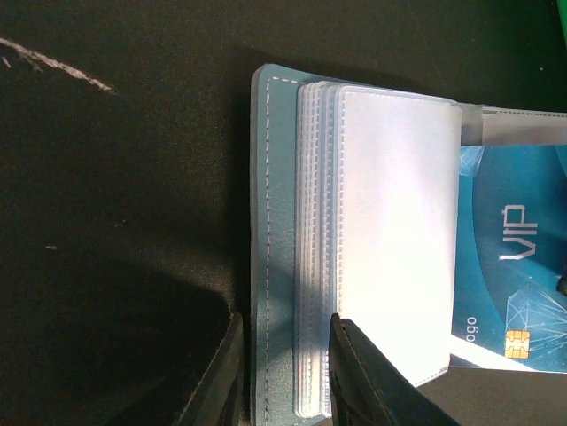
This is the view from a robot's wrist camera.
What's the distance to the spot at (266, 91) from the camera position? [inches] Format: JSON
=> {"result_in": 3.4}
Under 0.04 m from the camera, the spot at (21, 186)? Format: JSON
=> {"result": false}
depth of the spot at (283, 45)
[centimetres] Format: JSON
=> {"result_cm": 9.7}
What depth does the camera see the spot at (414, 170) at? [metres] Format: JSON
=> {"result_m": 0.109}
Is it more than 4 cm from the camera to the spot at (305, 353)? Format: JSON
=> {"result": true}
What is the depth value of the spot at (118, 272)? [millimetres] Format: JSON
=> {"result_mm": 81}
